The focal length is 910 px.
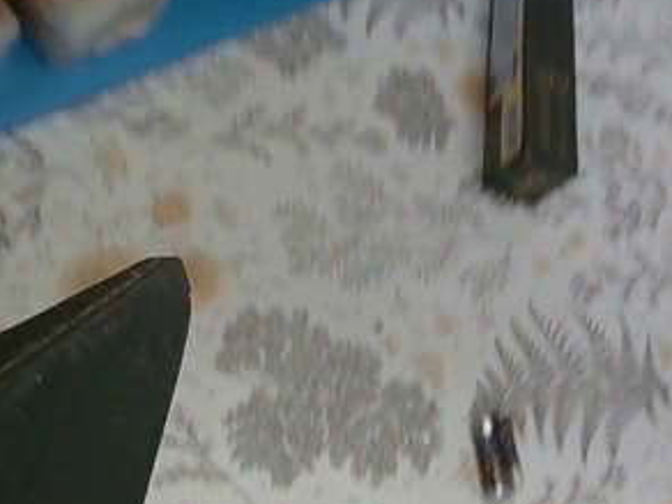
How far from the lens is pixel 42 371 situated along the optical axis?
0.347 ft

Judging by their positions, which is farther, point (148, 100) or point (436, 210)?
point (436, 210)

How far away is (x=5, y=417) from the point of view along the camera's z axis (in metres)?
0.098

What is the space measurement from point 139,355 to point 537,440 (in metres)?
0.419

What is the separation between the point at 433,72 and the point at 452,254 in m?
0.130

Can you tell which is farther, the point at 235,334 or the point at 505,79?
the point at 505,79

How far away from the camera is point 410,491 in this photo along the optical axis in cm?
47.6

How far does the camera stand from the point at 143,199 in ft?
1.559

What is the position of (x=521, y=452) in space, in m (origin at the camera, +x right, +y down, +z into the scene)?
(0.105, 0.113, 0.511)

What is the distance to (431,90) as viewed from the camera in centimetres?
58.7

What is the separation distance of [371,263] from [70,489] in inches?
16.03

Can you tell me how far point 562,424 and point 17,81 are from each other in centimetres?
35.0

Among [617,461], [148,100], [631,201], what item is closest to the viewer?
[148,100]

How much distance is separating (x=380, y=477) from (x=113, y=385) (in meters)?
0.362

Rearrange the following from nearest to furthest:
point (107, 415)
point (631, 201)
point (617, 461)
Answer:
point (107, 415), point (617, 461), point (631, 201)

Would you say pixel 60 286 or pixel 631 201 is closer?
pixel 60 286

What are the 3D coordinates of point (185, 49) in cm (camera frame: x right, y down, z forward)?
(-8.2, -11.2, 50.5)

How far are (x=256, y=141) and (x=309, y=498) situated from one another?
19.4 centimetres

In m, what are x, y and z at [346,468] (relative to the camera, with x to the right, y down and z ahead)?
(0.007, 0.108, 0.465)

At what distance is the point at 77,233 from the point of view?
0.454 metres

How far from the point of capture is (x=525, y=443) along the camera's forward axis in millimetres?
515

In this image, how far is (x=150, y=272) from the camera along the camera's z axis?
0.141m

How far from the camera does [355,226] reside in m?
0.522
